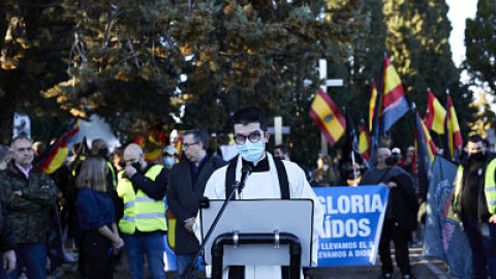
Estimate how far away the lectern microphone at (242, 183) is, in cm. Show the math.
Opposite edges: (248, 164), (239, 193)
True span parallel to the image plane: about 16.6 cm
Apparent span = sqrt((248 - 239)^2 + (193 - 164)^2) = 30 px
Focal length: about 710 px
Distance from the camera = focal length * true span / apparent span = 710 * 16.6 / 30 = 392.9 cm
